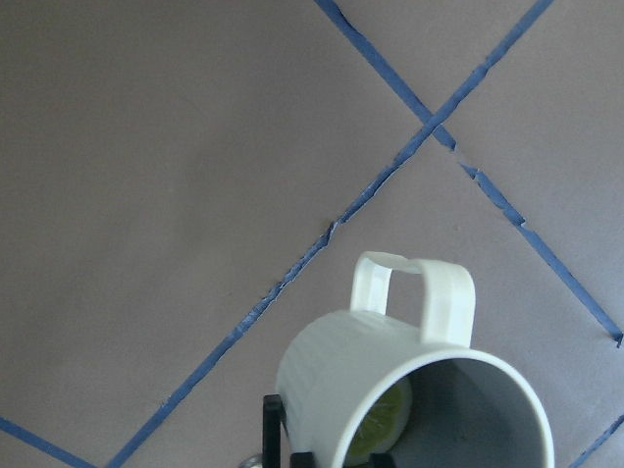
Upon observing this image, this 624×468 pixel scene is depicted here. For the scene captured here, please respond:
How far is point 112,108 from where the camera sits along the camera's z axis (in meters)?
0.309

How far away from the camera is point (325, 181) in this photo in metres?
0.351

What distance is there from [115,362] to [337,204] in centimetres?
21.3

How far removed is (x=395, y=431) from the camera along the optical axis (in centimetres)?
21.8

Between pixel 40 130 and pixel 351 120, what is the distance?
21.5 cm

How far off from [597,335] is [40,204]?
501 millimetres

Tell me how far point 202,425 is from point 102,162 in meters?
0.229

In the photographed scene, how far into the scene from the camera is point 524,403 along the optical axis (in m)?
0.168

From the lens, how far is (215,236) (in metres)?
0.346

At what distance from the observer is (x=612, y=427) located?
48.8cm

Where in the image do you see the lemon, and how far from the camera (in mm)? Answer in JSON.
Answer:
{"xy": [381, 431], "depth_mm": 216}

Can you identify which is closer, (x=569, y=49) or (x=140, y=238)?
(x=140, y=238)

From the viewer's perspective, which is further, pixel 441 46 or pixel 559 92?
pixel 559 92

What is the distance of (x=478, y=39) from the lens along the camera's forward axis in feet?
1.132

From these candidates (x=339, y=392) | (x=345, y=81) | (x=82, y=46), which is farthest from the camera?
(x=345, y=81)

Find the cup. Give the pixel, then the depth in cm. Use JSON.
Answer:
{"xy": [341, 383], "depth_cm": 15.8}

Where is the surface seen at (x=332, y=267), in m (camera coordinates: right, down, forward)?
(0.016, 0.027, 0.371)

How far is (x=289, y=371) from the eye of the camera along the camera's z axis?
0.652ft

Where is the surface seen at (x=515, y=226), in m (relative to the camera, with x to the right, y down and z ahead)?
(0.176, -0.007, 0.395)
